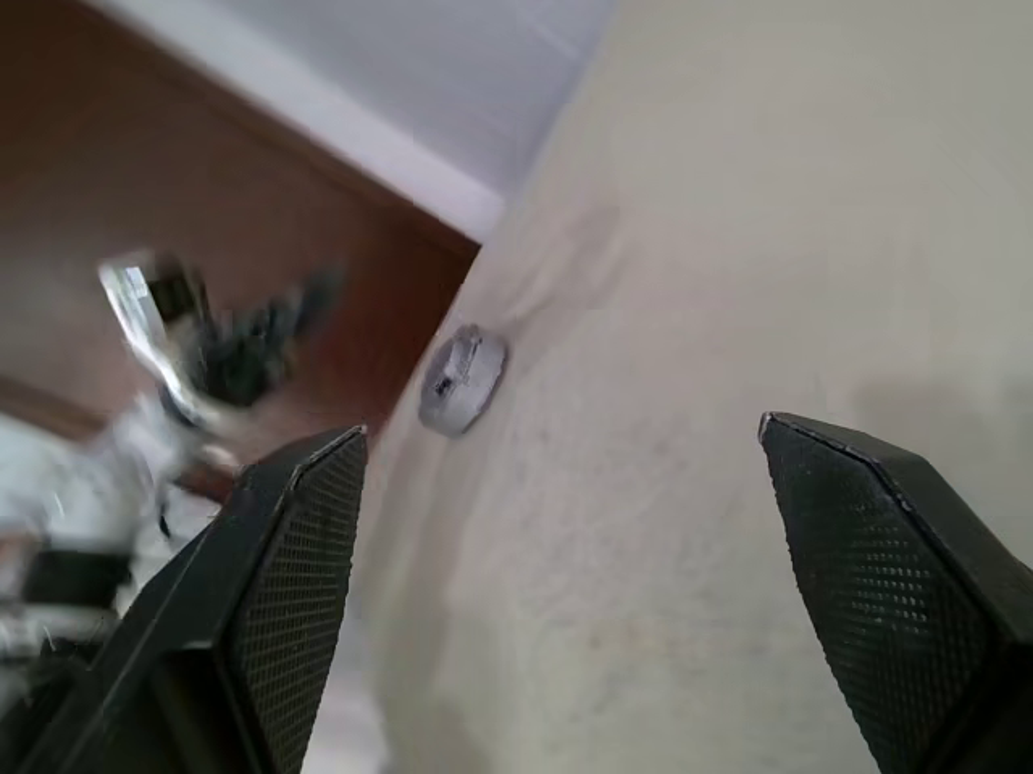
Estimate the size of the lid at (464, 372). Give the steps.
Real span ≈ 9.4 cm
Endpoints: (435, 431), (486, 330)
Span in pixels = √((486 - 435)² + (431 - 330)²) = 113 px
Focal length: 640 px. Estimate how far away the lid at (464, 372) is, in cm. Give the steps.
Depth = focal length · real span / span in pixels = 640 · 9.4 / 113 = 53.2 cm
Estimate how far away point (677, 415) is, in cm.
28.6
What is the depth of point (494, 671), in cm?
32.0
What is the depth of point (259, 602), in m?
0.06
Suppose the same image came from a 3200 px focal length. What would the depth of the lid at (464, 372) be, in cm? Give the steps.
Depth = focal length · real span / span in pixels = 3200 · 9.4 / 113 = 266.2 cm
